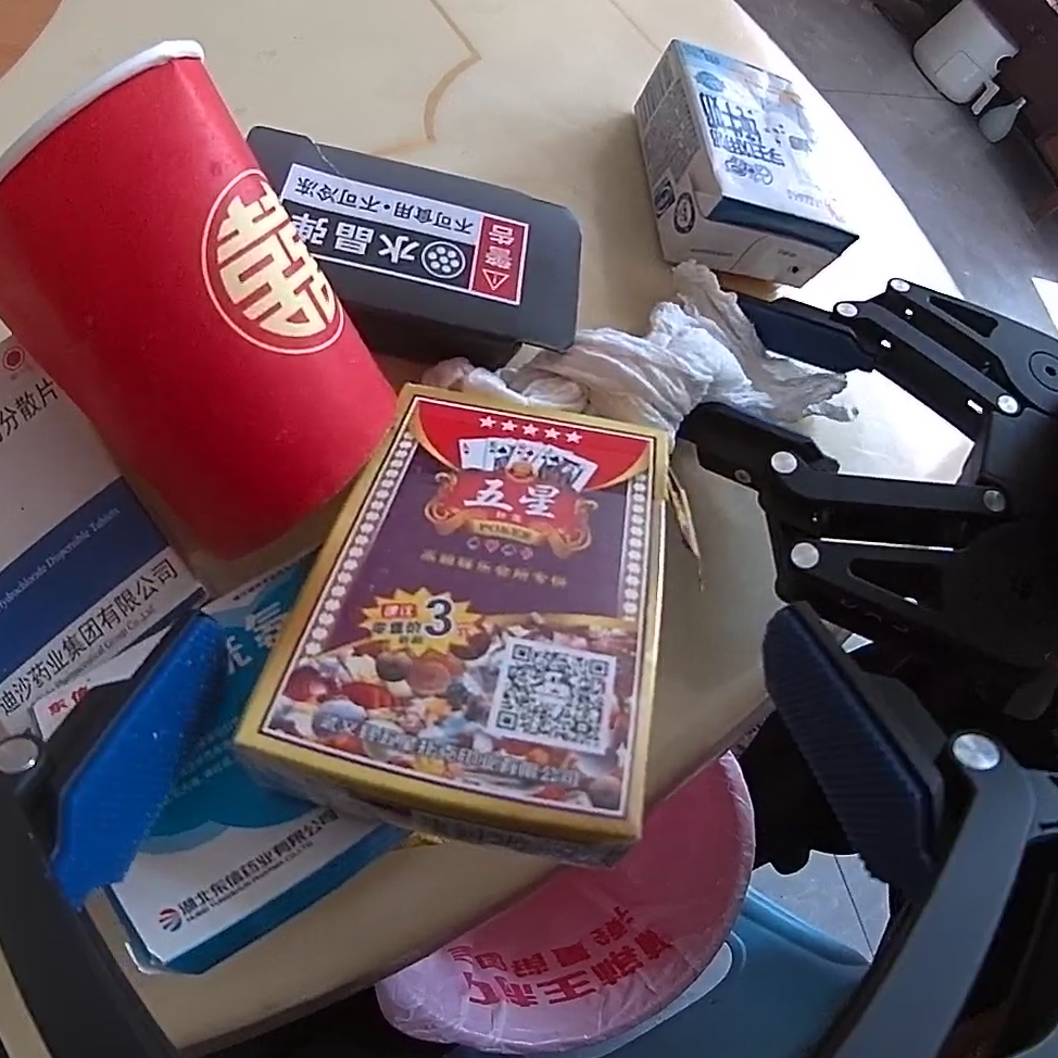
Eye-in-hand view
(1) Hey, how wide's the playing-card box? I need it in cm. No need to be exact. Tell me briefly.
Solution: Best guess: 6 centimeters.
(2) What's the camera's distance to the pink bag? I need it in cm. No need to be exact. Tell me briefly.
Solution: I'd estimate 40 centimeters.
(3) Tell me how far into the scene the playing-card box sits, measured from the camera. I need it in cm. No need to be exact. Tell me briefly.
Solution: It's 11 centimeters away.
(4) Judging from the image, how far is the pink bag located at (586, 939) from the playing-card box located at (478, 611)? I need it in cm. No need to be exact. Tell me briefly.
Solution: Best guess: 47 centimeters.
